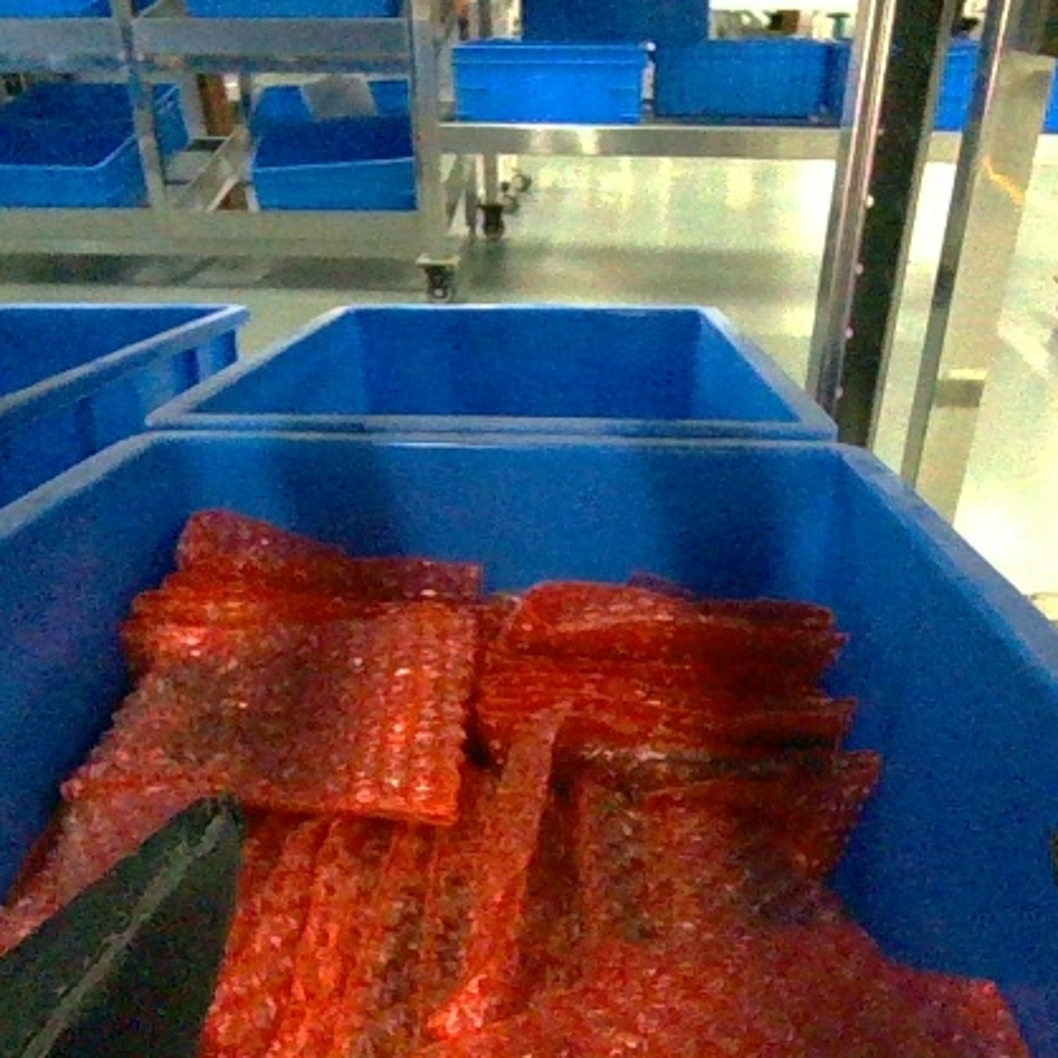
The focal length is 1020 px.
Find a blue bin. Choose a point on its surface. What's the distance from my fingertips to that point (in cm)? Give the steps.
Where the fingertips would meet: pixel (637, 823), depth ≈ 10.1 cm
Blue bin: pixel (411, 345), depth ≈ 92.0 cm
Forward = object depth − fingertip depth = 92.0 − 10.1 = 81.9 cm
Right of the fingertips ≈ -13.2 cm
Down from the fingertips ≈ -24.8 cm
Distance = √(forward² + right² + down²) = √(81.9² + (-13.2)² + (-24.8)²) = 86.6 cm
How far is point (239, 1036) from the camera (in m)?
0.25
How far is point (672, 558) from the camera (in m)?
0.50
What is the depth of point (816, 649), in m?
0.41
